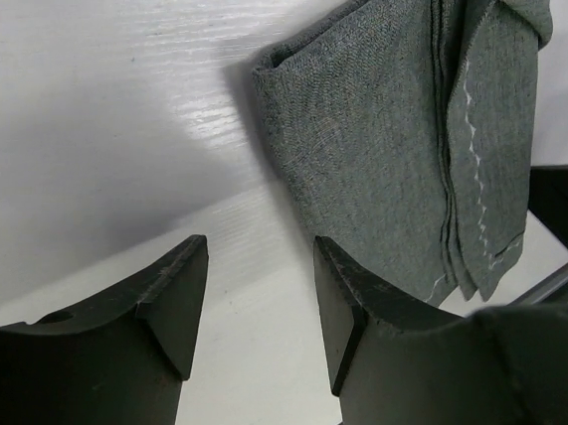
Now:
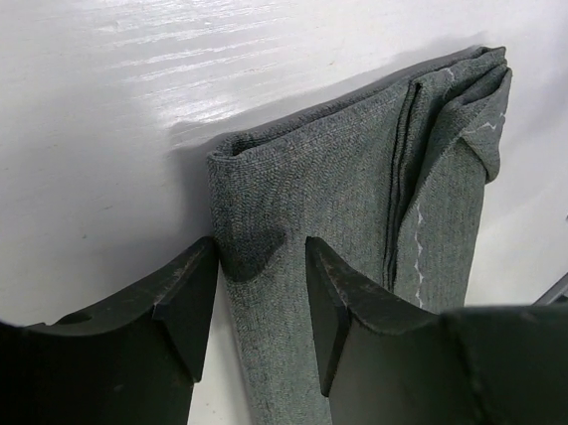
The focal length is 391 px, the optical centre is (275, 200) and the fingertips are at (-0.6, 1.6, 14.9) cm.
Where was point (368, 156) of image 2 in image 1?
[405, 43]
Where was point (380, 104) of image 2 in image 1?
out of view
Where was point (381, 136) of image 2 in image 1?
[415, 19]
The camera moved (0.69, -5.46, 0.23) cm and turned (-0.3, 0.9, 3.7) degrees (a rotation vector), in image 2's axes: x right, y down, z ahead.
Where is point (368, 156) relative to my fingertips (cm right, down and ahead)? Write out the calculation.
In image 1: (405, 43)
Lens distortion: small
Corrected for the turn = (405, 43) rotated by (0.3, -0.9, -3.7) degrees = (388, 34)
Disparity in y = 34 − 156 = -122 px
Pixels from centre = 34 − 200 = -166 px
Depth = (focal length × move down − pixels from centre × move ahead) / disparity = (391 × (-5.46) − (-166) × 0.23) / (-122) = (-2134.86 − (-38.18)) / (-122) = -2096.68 / (-122) = 17.2 cm
Right of the camera = (x − centre x) × depth / focal length = (368 − 275) × 17.2 / 391 = 4.1 cm
Down from the camera = (y − centre y) × depth / focal length = (156 − 200) × 17.2 / 391 = -1.9 cm
Offset = (right, down, depth) − fingertips = (4.1, -1.9, 17.2) − (-0.6, 1.6, 14.9) = (4.7, -3.5, 2.3) cm
Between the fingers? no
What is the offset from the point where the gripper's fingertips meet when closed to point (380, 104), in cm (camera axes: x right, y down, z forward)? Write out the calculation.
In image 1: out of view, so can't triangulate
Depth ≈ 16.4 cm
Right of the camera = (x − centre x) × depth / focal length = (380 − 275) × 16.4 / 391 = 4.4 cm
Down from the camera = (y − centre y) × depth / focal length = (104 − 200) × 16.4 / 391 = -4.0 cm
Offset = (right, down, depth) − fingertips = (4.4, -4.0, 16.4) − (-0.6, 1.6, 14.9) = (5.0, -5.6, 1.5) cm
Between the fingers? no
